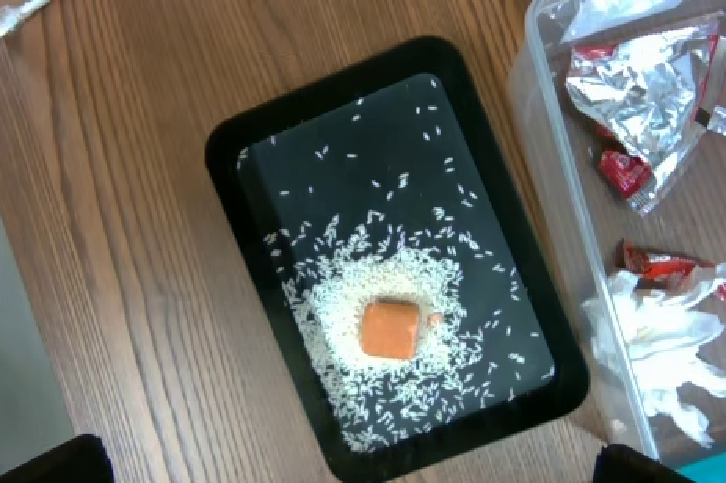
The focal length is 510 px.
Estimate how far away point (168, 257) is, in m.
0.394
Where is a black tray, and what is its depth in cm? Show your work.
Location: (425, 57)
Opposite edges: (321, 80), (470, 448)
Size in the image = sqrt((470 - 321)**2 + (448 - 80)**2) = 397 px
Actual size ~ 29.0 cm
Depth = focal length * actual size / size in the image = 510 * 29.0 / 397 = 37.3 cm
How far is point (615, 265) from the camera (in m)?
0.367
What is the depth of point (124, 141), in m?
0.393
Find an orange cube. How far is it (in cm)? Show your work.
Location: (391, 320)
Opposite edges: (363, 327), (416, 332)
Size in the image = sqrt((416 - 363)**2 + (332 - 327)**2) = 53 px
Actual size ~ 3.7 cm
Depth = focal length * actual size / size in the image = 510 * 3.7 / 53 = 35.6 cm
